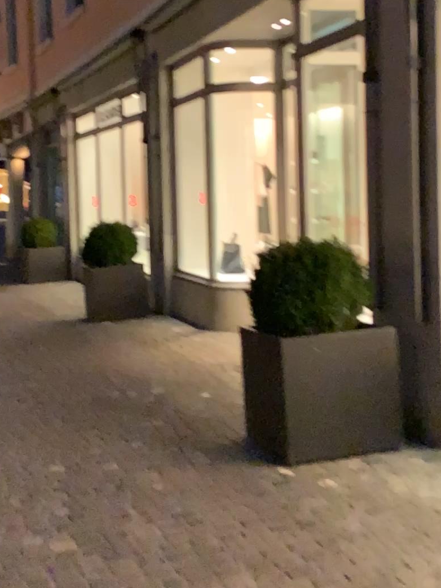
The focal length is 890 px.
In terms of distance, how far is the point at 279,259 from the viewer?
444cm

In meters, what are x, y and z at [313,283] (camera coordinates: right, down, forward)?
(0.45, -0.05, 4.32)

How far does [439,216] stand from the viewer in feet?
14.0

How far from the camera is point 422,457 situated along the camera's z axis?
4243mm

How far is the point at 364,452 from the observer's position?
14.3ft

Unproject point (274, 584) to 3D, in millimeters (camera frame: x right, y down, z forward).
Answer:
(173, 933, 2982)

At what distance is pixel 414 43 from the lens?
4382 millimetres

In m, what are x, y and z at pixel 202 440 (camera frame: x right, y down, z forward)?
(-0.09, 0.75, 4.67)

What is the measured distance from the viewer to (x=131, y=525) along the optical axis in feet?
11.7

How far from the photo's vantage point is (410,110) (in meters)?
4.44

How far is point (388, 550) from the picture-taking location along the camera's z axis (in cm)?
320

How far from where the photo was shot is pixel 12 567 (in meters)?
3.22
